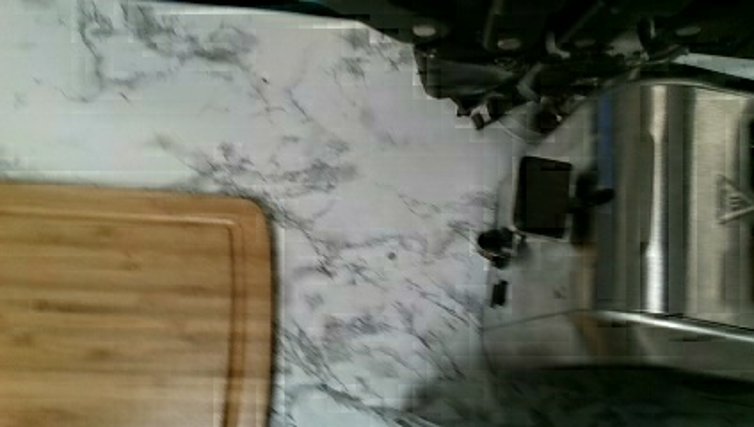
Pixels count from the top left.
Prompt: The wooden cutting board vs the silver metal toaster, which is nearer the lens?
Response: silver metal toaster

